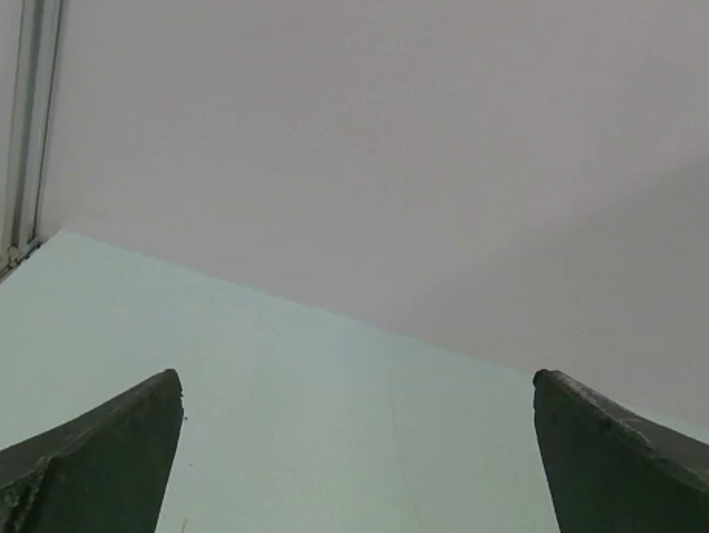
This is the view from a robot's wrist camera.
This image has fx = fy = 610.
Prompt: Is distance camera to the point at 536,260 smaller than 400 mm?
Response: No

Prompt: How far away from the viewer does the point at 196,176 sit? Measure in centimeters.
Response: 71.5 cm

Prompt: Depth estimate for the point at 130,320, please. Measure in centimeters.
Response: 62.9 cm

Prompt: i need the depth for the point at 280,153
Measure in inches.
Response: 27.7 in

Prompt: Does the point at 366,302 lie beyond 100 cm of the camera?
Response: No

